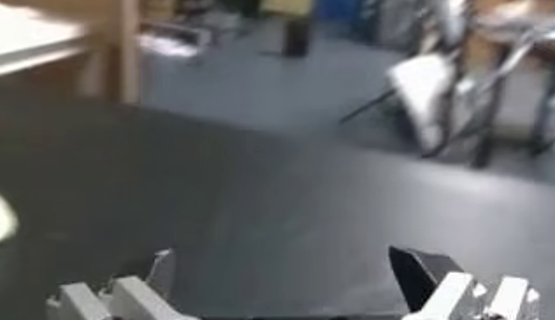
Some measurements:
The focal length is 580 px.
Which one's nearer, pixel [396, 123] or pixel [55, 273]? Pixel [55, 273]
Which object lies further away from the lens, pixel [441, 25] or pixel [313, 192]? Pixel [441, 25]
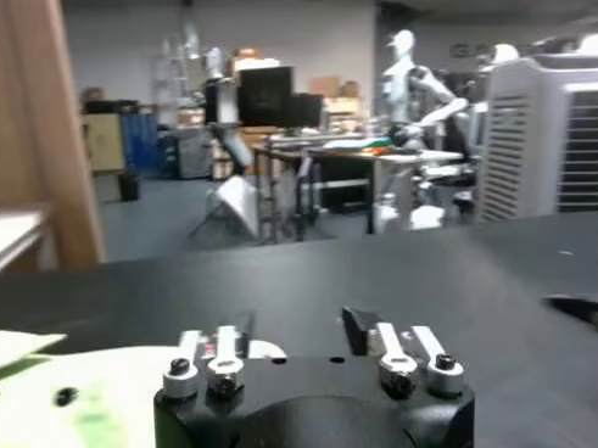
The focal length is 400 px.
Which one's nearer, pixel [558, 227] or the shirt @ [5, 382]? The shirt @ [5, 382]
Which object lies further away from the lens, pixel [415, 250] or pixel [470, 345]? Pixel [415, 250]
